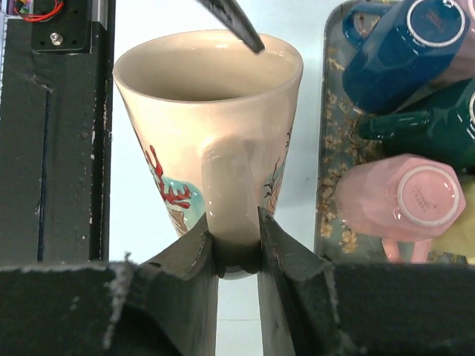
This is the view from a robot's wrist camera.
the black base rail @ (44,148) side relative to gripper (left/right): left
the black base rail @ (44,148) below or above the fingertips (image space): above
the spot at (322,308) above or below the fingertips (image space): below
